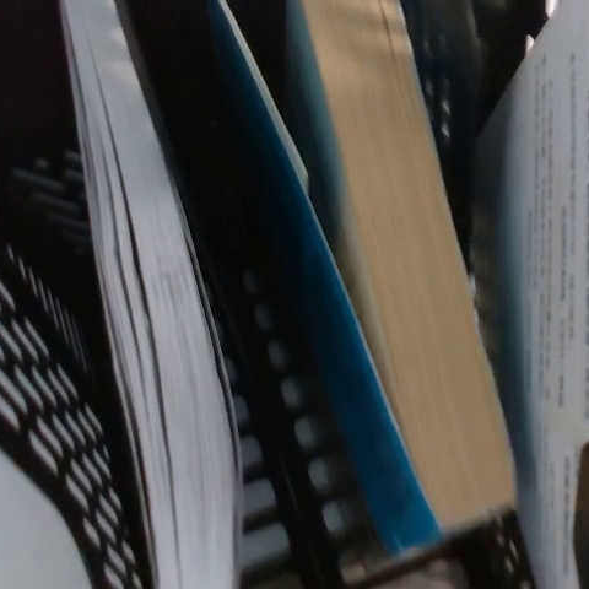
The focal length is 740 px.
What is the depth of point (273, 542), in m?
0.385
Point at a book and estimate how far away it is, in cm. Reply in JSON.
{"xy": [169, 371], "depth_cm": 16.2}
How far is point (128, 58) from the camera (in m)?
0.189
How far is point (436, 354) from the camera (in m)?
0.171
